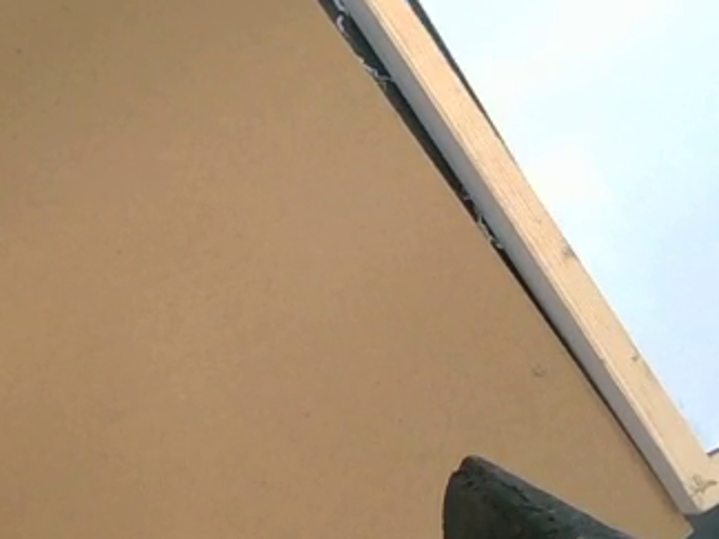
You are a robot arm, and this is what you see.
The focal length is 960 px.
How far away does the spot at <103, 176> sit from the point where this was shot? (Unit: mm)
393
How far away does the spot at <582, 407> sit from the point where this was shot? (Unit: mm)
408
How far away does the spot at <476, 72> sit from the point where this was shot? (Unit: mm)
436
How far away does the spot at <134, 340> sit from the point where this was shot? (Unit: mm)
380
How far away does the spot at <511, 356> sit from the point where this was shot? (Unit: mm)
407
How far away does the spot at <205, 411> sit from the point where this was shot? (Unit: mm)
379
